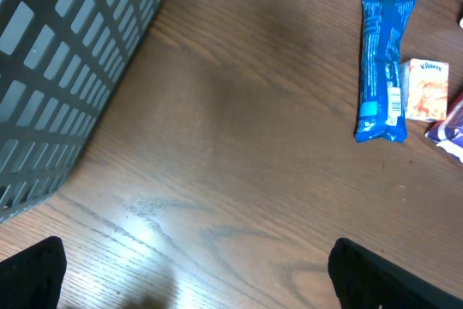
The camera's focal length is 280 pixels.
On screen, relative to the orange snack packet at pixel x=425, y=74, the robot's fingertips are lower.
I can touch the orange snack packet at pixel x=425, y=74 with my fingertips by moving 0.294 m to the right, 0.010 m up and 0.292 m forward.
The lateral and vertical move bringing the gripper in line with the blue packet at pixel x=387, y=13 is 0.249 m to the right and 0.080 m up.
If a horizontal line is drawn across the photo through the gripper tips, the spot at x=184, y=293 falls below it.
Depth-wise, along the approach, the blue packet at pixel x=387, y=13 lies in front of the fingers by 0.333 m.
